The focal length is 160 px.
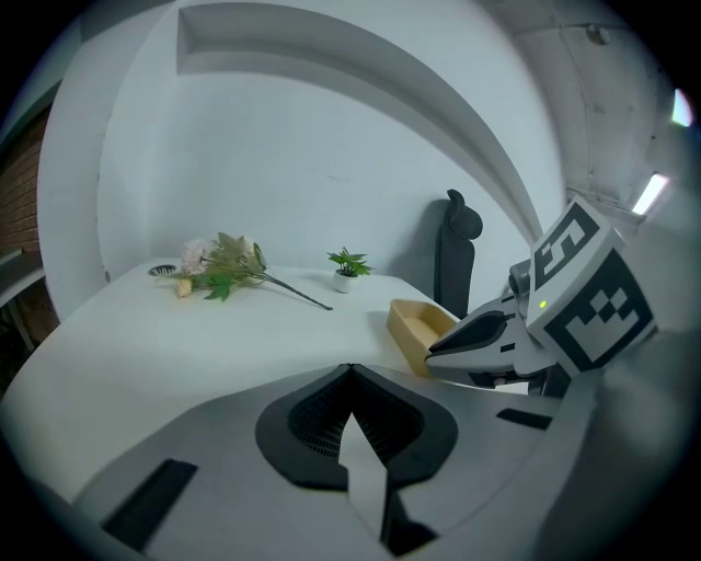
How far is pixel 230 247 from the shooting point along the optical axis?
0.28 metres

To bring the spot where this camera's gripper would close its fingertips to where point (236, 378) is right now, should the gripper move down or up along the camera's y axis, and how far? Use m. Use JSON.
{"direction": "down", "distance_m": 0.046}

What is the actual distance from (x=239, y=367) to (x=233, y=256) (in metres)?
0.23

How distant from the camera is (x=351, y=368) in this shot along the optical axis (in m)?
0.10

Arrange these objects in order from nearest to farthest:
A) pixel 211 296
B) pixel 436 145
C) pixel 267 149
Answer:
pixel 211 296
pixel 267 149
pixel 436 145

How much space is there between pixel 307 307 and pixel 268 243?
302 mm

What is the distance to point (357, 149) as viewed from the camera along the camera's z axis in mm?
457

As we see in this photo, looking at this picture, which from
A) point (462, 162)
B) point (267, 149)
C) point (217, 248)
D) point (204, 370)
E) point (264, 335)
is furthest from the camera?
point (462, 162)

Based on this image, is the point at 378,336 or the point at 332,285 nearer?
the point at 378,336

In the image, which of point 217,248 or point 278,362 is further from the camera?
point 217,248

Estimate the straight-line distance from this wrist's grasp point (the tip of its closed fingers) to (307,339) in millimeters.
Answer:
130

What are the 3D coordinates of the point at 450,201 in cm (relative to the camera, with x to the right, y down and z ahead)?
(45.6, -36.1, 62.9)

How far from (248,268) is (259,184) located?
0.953 feet

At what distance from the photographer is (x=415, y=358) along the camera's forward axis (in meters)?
0.20

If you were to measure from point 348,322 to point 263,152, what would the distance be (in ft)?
1.65

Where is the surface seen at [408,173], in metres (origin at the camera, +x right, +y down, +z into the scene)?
(0.230, -0.418, 0.554)

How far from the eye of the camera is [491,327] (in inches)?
5.25

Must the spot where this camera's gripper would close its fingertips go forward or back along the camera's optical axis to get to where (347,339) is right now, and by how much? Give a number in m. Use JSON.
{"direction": "forward", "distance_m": 0.130}

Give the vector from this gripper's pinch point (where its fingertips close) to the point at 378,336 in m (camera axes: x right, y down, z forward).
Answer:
(0.041, 0.037, 0.151)

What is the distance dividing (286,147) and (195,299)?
0.46 m

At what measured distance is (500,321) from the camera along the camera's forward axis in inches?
4.79

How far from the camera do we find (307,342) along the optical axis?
214 mm

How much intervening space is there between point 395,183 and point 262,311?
0.61 metres

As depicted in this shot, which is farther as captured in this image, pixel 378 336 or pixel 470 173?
pixel 470 173

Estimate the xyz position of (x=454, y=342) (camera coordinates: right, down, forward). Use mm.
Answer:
(117, 67, 160)

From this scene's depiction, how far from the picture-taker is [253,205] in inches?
16.45

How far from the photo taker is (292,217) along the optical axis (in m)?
0.48
